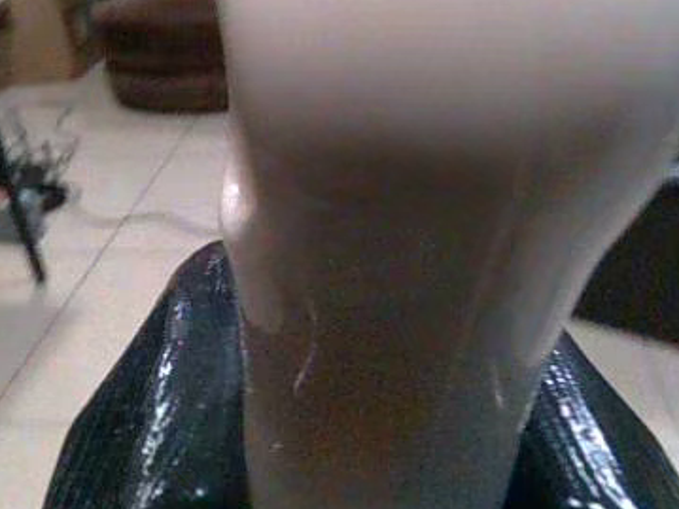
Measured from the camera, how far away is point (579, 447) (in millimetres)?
62

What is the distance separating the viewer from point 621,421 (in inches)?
2.95

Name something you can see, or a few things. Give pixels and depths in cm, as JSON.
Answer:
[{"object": "stick", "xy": [458, 122], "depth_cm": 5.2}]

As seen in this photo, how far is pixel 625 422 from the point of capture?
3.01 inches

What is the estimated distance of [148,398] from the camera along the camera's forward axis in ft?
0.20

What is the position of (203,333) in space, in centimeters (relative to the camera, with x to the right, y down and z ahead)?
(-1.2, 0.7, 6.5)

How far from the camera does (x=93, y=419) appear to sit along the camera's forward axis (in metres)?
0.07

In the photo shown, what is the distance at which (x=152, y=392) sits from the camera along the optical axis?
62 mm

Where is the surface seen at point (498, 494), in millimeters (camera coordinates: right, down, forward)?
(12, 18, 61)

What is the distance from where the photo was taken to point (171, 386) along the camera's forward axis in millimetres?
62

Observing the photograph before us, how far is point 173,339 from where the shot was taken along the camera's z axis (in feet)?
0.22

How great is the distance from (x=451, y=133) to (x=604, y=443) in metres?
0.03
